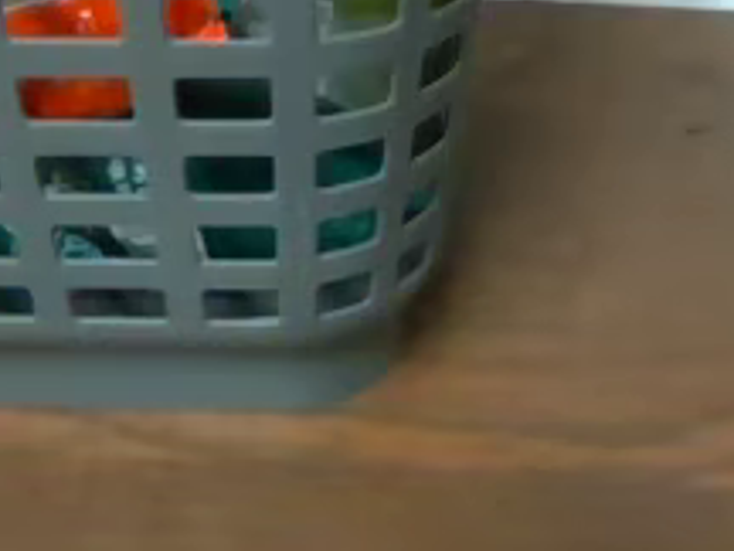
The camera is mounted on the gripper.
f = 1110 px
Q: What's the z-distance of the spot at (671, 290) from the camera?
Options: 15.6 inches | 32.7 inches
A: 15.6 inches
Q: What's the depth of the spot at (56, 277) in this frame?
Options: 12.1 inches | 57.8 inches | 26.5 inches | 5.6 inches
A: 12.1 inches
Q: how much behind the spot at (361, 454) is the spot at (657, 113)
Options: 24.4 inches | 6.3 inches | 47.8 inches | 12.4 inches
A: 6.3 inches
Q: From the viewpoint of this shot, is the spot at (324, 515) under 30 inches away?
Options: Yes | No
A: Yes
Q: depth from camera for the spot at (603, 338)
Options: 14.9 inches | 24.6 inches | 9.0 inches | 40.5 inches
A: 14.9 inches
